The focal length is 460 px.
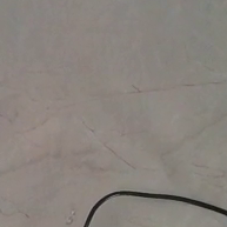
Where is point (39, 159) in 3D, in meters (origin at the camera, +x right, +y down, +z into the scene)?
(-0.054, 0.033, 0.331)

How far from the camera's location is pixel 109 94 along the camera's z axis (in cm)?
31.6

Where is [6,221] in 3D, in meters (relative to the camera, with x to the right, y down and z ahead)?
(-0.078, 0.079, 0.327)

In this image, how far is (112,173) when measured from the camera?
0.958ft

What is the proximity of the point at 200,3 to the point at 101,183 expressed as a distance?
124 mm

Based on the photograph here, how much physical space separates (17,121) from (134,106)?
0.346 feet

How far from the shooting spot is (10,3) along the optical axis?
1.375 ft

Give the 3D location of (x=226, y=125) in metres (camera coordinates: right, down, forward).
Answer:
(0.059, 0.007, 0.263)

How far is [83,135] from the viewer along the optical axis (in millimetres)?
315

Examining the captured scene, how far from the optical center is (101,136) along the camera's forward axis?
1.006ft

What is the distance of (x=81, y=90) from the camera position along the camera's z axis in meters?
0.33

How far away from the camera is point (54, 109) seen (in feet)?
1.12

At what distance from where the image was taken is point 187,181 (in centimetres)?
26.3

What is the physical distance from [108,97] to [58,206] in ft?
0.26

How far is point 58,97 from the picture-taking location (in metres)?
0.34
